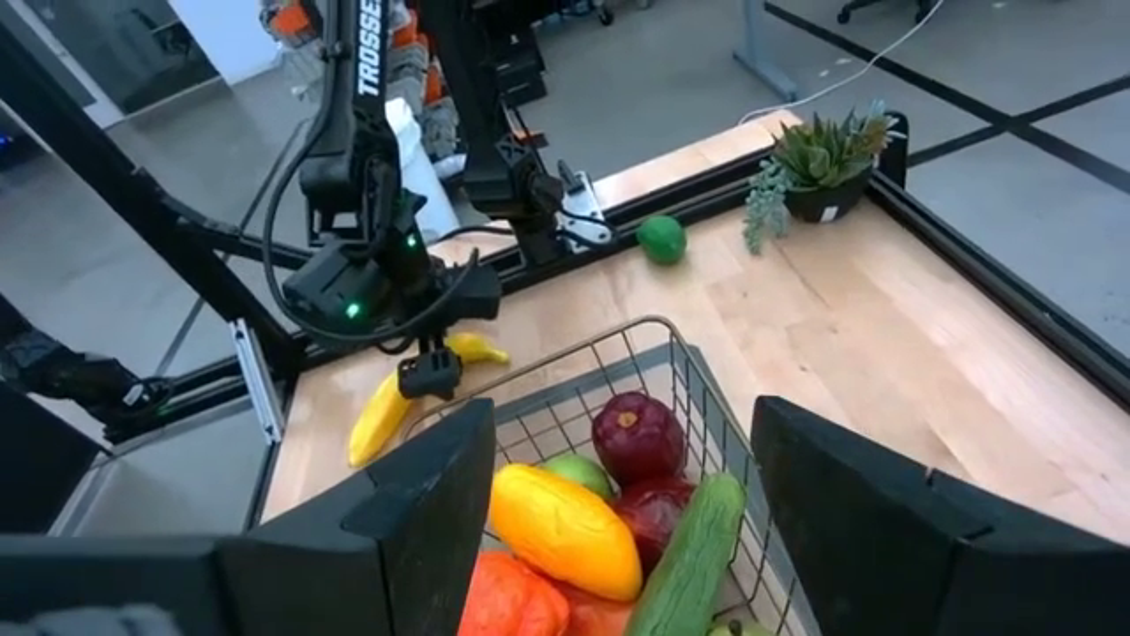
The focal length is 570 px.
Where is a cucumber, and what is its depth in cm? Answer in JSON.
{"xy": [689, 553], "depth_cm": 32.3}
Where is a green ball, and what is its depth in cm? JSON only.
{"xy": [661, 235], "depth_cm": 63.6}
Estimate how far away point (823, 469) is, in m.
0.080
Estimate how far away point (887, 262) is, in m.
0.553
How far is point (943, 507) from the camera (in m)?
0.063
